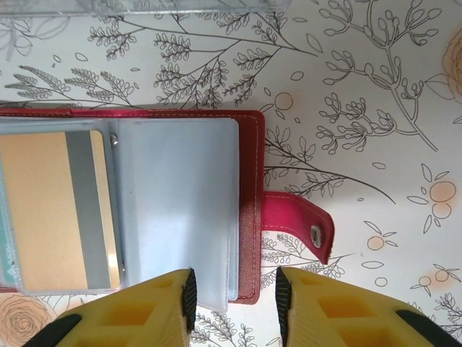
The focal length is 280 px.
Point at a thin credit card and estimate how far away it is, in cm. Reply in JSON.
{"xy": [55, 173], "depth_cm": 14.4}
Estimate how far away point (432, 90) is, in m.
0.137
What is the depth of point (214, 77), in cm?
14.2
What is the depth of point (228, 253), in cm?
14.7
